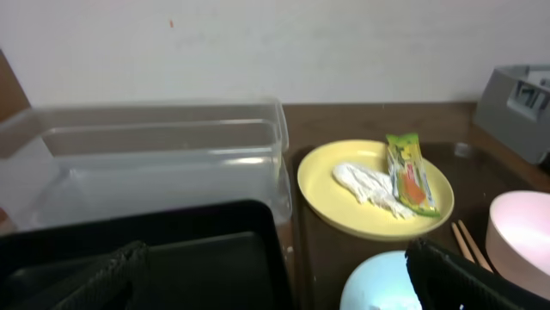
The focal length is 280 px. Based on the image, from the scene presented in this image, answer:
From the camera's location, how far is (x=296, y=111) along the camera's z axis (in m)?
0.577

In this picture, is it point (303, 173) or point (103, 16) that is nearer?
point (303, 173)

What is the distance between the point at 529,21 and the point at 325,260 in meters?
0.612

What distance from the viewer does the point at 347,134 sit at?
0.492 meters

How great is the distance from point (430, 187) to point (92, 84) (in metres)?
0.658

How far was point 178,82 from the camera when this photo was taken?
58.3 cm

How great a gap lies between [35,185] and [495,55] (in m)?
0.811

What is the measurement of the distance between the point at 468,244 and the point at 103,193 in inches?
17.27

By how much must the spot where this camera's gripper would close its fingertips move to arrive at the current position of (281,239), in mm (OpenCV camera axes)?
(5, 56, 205)

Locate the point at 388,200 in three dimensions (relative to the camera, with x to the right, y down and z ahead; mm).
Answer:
(127, 51, 319)

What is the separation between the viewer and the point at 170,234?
28.8 cm

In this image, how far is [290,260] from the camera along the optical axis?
277 millimetres

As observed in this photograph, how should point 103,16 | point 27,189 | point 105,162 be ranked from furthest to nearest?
point 103,16
point 105,162
point 27,189

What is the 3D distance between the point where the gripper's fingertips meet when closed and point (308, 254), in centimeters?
20.1

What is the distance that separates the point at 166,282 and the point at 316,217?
169mm

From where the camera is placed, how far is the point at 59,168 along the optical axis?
15.69 inches

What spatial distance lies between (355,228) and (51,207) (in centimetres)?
36.7

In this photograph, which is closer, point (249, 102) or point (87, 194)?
point (87, 194)

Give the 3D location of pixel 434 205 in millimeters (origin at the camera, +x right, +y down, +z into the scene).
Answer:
(184, 58, 325)

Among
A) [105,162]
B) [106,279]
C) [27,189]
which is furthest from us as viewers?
[105,162]

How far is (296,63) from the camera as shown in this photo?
0.562 meters

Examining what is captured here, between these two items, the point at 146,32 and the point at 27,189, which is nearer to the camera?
the point at 27,189

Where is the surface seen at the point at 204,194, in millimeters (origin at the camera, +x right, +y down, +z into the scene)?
(-94, 49, 359)

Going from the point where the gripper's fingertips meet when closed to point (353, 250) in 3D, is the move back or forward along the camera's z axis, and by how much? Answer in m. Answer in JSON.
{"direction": "forward", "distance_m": 0.191}

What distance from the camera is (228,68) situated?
567 millimetres

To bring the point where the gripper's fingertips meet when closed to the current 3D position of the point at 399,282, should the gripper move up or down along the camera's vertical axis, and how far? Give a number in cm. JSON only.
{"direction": "down", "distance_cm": 7.3}

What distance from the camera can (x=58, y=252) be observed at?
0.274 meters
